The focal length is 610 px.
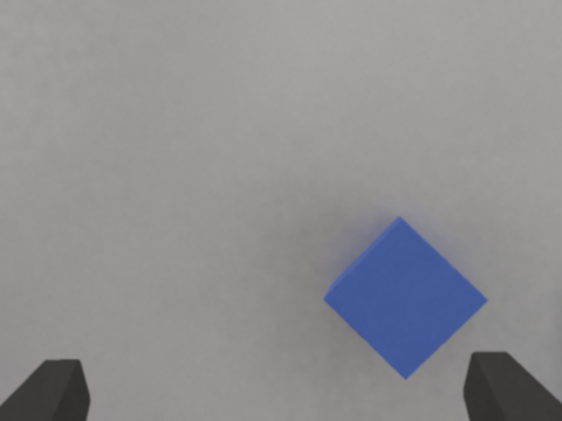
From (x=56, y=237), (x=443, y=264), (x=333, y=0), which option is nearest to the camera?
(x=443, y=264)

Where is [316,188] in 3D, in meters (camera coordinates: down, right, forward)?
(-0.009, 0.015, 0.267)

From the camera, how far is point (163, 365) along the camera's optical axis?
28.0 cm

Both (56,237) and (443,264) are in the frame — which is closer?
(443,264)

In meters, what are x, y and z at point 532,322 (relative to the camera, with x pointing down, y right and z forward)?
(0.046, 0.103, 0.254)

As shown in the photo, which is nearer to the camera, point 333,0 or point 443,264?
point 443,264

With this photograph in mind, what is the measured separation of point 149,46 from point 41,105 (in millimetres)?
59

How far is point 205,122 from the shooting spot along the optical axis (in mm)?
275

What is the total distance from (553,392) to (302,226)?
0.405 feet

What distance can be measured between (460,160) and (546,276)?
2.31 inches

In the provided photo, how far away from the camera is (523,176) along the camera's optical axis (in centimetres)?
25.4

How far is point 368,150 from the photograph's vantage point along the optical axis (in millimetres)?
263

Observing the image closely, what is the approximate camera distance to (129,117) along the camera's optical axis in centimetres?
28.0

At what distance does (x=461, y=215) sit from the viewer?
25.8cm

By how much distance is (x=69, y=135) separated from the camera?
28.5 centimetres

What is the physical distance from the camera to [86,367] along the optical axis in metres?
0.287

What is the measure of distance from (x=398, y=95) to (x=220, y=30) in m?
0.083
